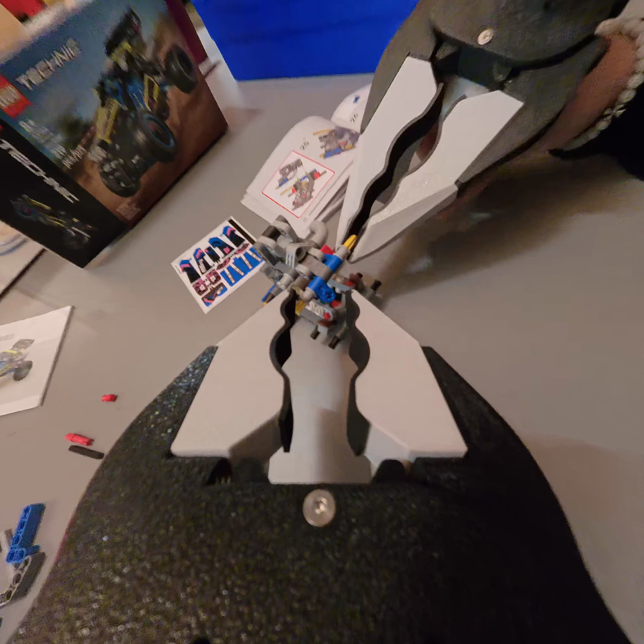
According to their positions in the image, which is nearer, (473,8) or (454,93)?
(473,8)

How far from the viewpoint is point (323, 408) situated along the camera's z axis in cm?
17.5

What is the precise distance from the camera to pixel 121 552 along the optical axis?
4.5 centimetres

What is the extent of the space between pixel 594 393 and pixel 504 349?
0.04 meters

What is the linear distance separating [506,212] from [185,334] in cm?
27.5

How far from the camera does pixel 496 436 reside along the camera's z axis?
0.07m

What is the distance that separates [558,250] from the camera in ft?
0.60

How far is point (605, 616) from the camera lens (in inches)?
1.63

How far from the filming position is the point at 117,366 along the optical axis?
0.23 m

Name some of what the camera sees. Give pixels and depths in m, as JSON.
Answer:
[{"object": "partly built lego assembly", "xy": [296, 252], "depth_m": 0.146}, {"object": "set box", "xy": [98, 114], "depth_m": 0.257}]

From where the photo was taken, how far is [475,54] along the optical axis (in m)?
0.13

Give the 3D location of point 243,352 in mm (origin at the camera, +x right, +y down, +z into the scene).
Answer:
(-27, 10, 93)

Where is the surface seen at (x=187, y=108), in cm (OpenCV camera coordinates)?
(-15.7, -24.9, 31.5)

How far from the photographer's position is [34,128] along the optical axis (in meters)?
0.23

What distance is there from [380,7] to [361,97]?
8.1 cm

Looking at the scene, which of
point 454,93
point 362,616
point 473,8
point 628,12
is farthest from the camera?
point 628,12

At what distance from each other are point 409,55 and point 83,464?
0.33 m

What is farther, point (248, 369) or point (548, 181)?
point (548, 181)
